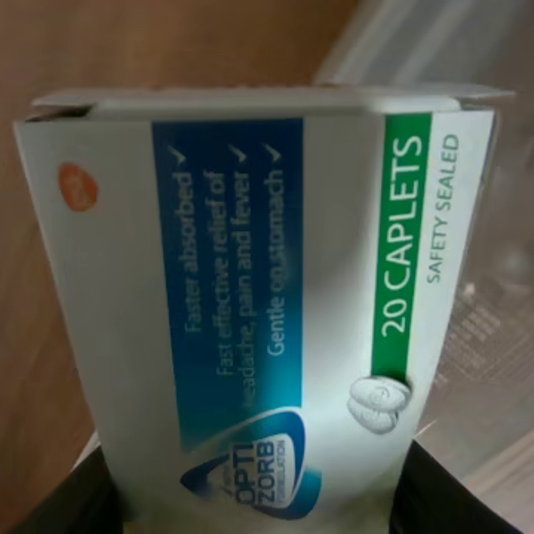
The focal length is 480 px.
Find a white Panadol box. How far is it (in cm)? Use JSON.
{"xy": [254, 209], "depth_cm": 5.4}
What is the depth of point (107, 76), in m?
0.27
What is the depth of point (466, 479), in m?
0.21
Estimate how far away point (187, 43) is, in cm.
23.5
